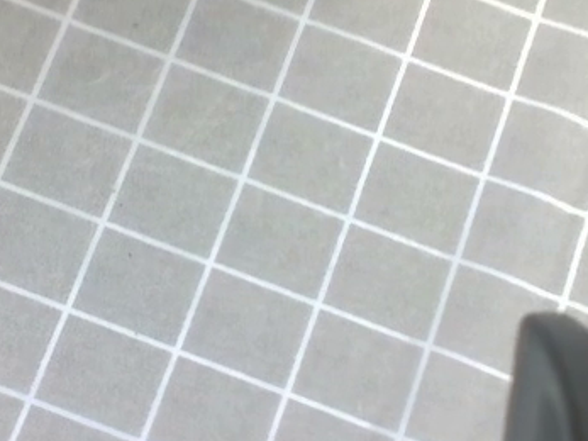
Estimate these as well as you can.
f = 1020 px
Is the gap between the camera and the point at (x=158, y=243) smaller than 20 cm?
no
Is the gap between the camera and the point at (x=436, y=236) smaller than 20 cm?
no
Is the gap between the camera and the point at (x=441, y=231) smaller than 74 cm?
yes
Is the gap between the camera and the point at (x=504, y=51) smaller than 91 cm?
yes
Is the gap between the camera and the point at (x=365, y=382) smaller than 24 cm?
no
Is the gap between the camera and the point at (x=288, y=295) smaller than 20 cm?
no
